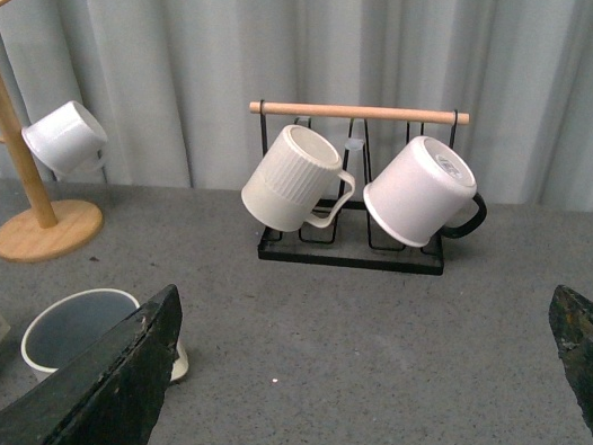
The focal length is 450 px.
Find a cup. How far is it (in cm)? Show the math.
Position in the image: (300, 165)
Endpoints: (273, 228), (329, 143)
Apparent size = sqrt((329 - 273)**2 + (228 - 143)**2) = 102 px
Real size ~ 11.6 cm
Distance from the camera = focal length * real size / apparent size = 450 * 11.6 / 102 = 51.2 cm
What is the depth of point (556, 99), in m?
0.599
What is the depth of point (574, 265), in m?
0.548
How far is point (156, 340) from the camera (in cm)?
8.4
